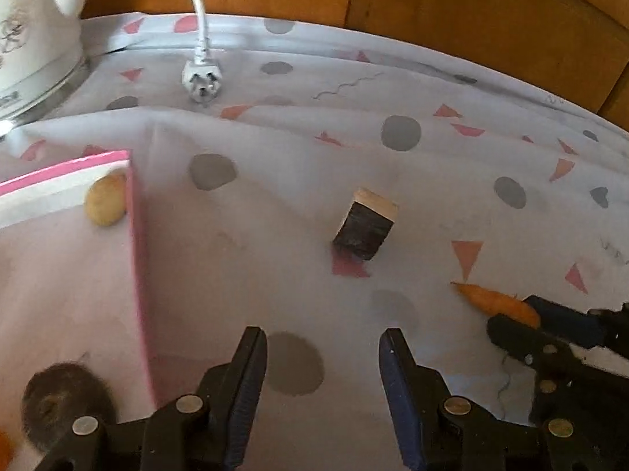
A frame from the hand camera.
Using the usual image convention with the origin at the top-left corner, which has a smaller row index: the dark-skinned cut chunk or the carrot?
the dark-skinned cut chunk
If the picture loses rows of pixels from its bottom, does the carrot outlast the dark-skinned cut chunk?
no
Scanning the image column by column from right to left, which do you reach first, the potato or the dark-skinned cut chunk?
the dark-skinned cut chunk
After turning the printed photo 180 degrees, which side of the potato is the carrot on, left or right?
left
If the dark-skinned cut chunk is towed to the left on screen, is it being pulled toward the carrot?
no
